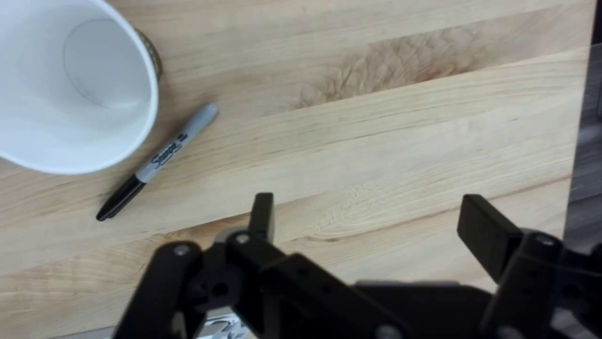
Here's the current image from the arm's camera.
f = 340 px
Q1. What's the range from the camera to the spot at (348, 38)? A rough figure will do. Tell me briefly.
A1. From where the picture was taken, the spot at (348, 38) is about 29 centimeters away.

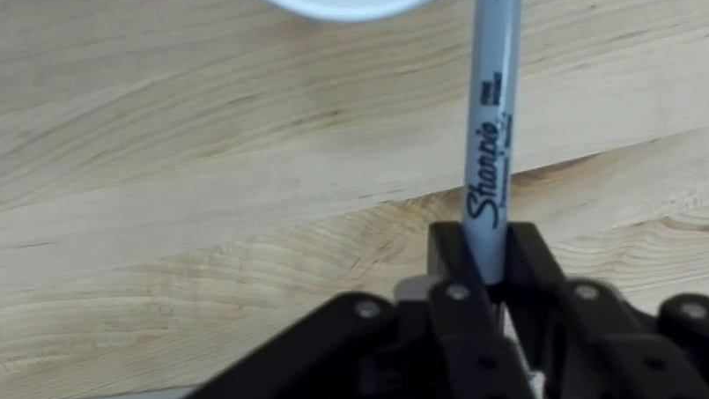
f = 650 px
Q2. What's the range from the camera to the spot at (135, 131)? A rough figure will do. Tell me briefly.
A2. From where the picture was taken, the spot at (135, 131) is about 29 centimeters away.

